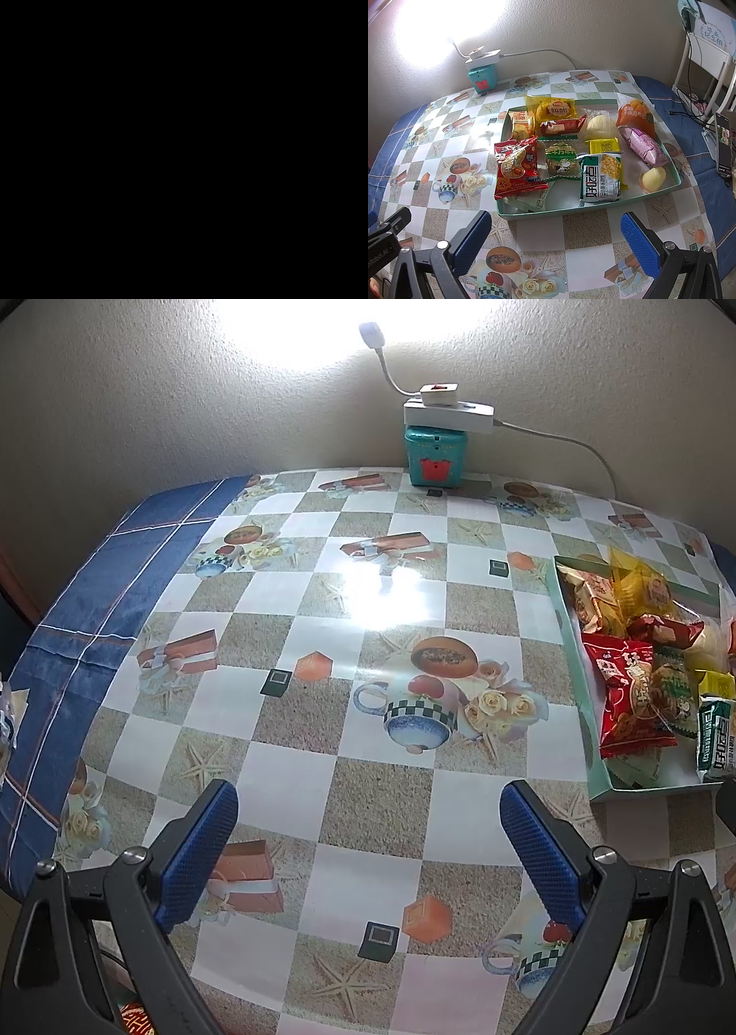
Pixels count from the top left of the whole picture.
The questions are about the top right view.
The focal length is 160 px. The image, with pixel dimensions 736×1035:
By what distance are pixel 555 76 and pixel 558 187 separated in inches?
15.05

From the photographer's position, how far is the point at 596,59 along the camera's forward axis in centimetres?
47.5

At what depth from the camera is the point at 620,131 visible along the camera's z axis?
0.265 metres

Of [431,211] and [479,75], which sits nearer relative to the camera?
[431,211]

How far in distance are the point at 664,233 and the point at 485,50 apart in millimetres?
628

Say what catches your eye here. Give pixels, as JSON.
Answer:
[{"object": "propped phone", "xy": [724, 144]}]

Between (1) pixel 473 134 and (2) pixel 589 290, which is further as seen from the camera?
(1) pixel 473 134

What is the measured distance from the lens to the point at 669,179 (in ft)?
0.718

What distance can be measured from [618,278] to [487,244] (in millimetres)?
193

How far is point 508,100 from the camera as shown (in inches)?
16.21

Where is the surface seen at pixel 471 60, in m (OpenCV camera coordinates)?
(-0.254, -0.289, 0.387)

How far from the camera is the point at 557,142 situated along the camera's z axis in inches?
10.18

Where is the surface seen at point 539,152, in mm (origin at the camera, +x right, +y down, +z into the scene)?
(-22, 5, 281)

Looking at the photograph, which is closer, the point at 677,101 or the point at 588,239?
the point at 588,239

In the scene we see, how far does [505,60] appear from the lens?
0.459 m

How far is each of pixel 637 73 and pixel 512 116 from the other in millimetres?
523

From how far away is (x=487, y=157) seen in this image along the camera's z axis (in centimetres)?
28.9

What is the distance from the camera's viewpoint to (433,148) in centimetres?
32.5
